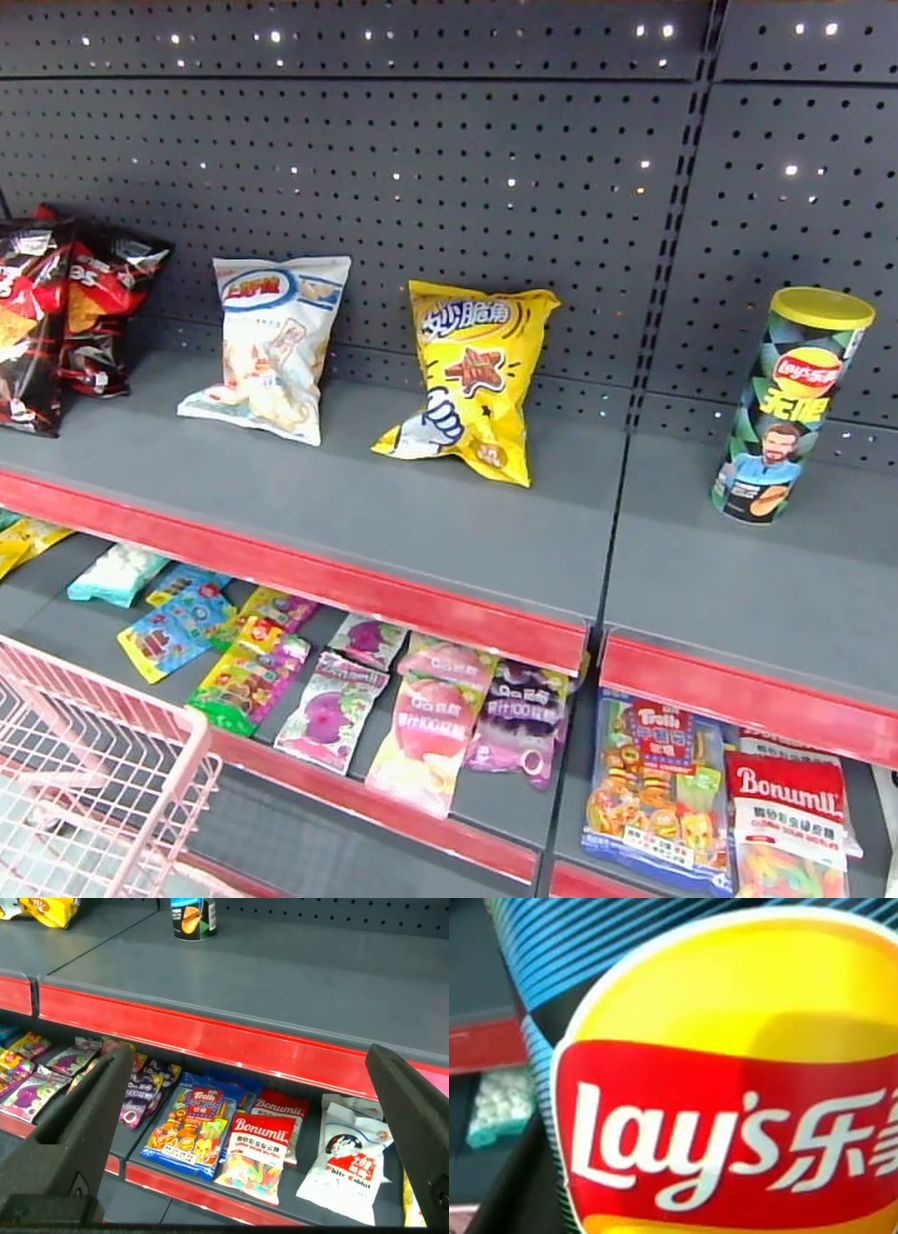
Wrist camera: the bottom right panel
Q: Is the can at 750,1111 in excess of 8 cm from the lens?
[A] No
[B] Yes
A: [A]
